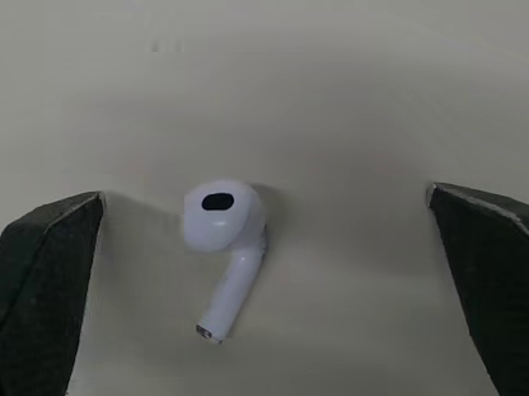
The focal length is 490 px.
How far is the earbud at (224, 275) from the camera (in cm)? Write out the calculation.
Physical size ≈ 3.2 cm
Edges: (224, 180), (224, 338)
Apparent size = 338 − 180 = 158 px
Distance = focal length × physical size / apparent size = 490 × 3.2 / 158 = 9.9 cm
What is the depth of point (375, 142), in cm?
10.9
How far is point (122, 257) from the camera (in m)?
0.11
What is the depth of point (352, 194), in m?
0.11
